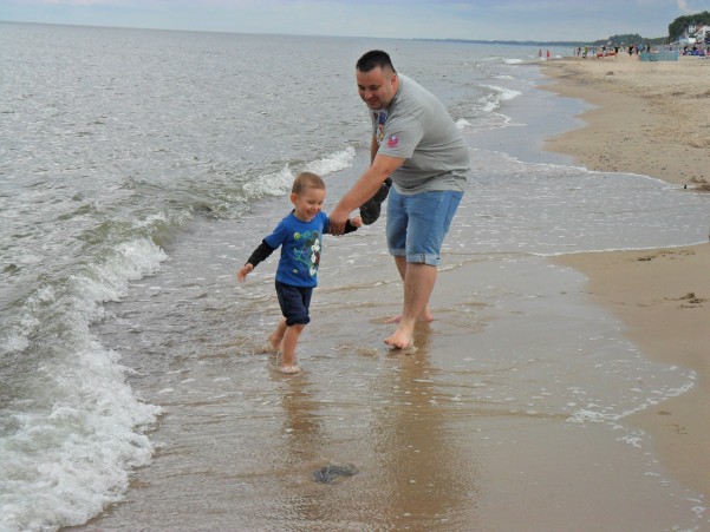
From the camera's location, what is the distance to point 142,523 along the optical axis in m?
3.15

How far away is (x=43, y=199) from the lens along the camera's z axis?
11.1 meters

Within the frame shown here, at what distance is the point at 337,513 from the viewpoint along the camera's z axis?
3.15m

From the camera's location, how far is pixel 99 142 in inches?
707

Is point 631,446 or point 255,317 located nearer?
point 631,446

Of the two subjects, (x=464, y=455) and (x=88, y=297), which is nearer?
(x=464, y=455)

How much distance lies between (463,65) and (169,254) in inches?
2766

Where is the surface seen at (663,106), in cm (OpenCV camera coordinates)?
(955, -494, 2527)

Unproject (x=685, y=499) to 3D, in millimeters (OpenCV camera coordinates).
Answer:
(1279, 905, 3155)

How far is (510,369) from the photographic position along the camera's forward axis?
4755mm

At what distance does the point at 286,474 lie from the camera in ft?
11.6

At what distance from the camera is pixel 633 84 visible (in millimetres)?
39572

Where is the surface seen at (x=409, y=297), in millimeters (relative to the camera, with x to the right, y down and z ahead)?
(361, 212, 5422)

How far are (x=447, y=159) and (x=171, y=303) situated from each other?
103 inches

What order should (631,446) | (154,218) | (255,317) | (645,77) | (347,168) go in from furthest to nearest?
(645,77)
(347,168)
(154,218)
(255,317)
(631,446)

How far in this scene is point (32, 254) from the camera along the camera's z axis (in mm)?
7998

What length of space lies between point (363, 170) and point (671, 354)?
1001 centimetres

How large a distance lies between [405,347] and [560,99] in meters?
29.6

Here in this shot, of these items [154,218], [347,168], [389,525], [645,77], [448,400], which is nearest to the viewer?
[389,525]

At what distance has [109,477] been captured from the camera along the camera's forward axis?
3.49 m

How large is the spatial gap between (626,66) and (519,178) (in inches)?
2194

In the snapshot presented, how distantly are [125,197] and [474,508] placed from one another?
30.1ft

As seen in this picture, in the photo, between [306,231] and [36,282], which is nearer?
[306,231]
